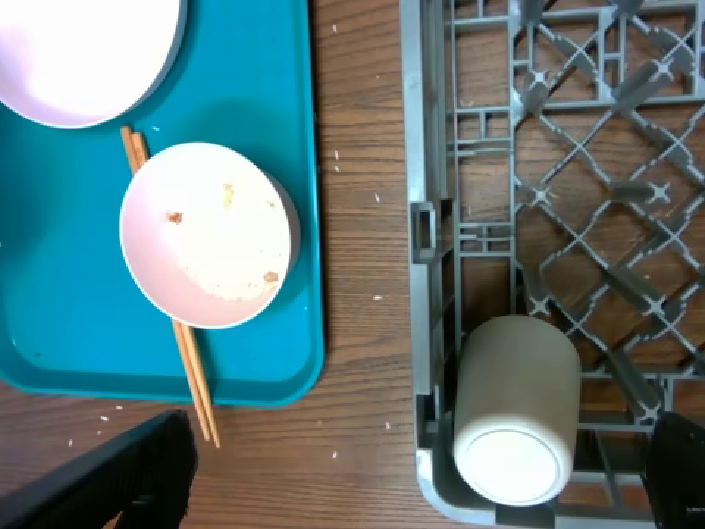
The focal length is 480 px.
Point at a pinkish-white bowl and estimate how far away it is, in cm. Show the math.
Location: (179, 174)
Edge pixels: (132, 180), (278, 290)
Apparent size = √((278 - 132)² + (290 - 180)²) = 183 px
Physical size ≈ 11.6 cm
Depth = focal length × physical size / apparent size = 480 × 11.6 / 183 = 30.4 cm
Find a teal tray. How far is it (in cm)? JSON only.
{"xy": [72, 331], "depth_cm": 39.2}
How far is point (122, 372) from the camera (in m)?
0.39
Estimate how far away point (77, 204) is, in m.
0.37
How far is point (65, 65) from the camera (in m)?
0.35
